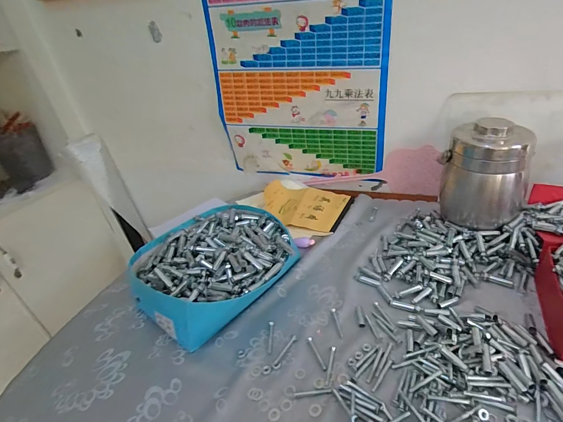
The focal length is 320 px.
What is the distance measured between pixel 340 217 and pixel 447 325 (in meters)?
0.369

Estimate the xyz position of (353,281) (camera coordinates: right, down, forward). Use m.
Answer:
(0.140, 0.135, 0.599)

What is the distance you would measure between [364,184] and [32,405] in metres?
0.809

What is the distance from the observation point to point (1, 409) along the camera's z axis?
20.24 inches

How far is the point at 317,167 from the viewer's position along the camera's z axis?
0.924 m

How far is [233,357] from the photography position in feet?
1.675

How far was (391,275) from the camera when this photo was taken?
0.588 metres

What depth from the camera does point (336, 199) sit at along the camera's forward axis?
85.8 cm

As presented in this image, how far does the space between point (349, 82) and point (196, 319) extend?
0.621 m

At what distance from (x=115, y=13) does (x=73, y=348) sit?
82.9 cm

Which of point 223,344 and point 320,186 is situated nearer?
point 223,344

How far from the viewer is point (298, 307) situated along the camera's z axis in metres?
0.572

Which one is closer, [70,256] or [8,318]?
[8,318]

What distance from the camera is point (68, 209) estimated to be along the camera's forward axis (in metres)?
1.225

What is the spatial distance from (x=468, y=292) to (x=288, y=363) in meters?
0.333

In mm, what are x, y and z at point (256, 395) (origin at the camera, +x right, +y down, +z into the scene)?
(-32, 259, 452)

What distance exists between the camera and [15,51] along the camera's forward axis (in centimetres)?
116.5

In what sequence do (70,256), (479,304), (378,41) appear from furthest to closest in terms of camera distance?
1. (70,256)
2. (378,41)
3. (479,304)

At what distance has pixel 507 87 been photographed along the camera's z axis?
0.654m

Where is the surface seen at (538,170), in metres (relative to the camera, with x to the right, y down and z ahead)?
(0.616, -0.098, 0.696)

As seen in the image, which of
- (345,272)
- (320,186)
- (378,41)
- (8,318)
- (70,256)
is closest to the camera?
(345,272)

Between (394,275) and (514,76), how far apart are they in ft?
1.680

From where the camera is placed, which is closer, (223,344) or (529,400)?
(529,400)
